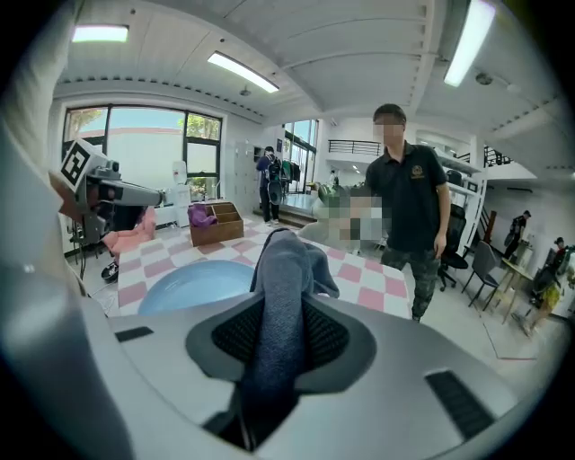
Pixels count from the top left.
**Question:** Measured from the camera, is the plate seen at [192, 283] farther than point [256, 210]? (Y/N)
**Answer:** N

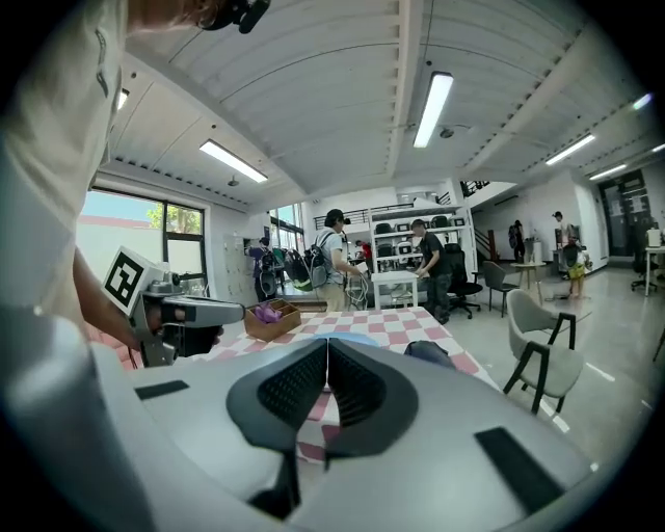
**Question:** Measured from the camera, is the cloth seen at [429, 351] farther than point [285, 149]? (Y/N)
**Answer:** N

